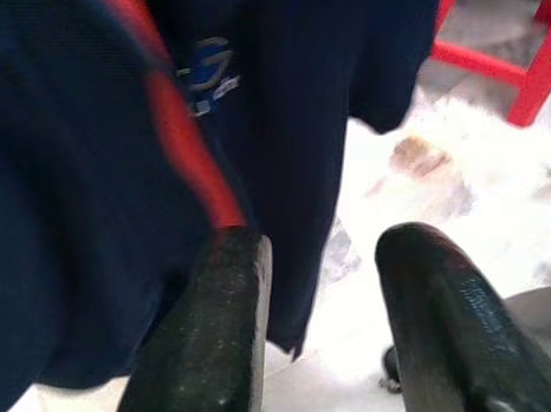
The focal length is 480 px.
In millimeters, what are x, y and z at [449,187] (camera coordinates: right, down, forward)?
(334, -36, 903)

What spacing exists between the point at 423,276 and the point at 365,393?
72.8 cm

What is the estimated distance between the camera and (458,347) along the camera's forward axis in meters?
0.061

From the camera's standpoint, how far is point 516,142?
94.8 centimetres

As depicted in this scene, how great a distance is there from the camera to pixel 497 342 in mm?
59

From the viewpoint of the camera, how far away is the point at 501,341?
59mm

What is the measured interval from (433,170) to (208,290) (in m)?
0.910

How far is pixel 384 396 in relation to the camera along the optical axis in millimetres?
734

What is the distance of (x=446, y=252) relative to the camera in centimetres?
7.9

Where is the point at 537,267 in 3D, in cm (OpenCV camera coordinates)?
(46.9, 11.0, 83.2)

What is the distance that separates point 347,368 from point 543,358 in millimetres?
738

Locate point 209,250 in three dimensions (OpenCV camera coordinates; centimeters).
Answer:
(-1.1, 0.7, 7.9)

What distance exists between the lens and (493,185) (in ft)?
2.952

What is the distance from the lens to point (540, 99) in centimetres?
91.3

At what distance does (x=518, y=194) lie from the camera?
2.918 feet
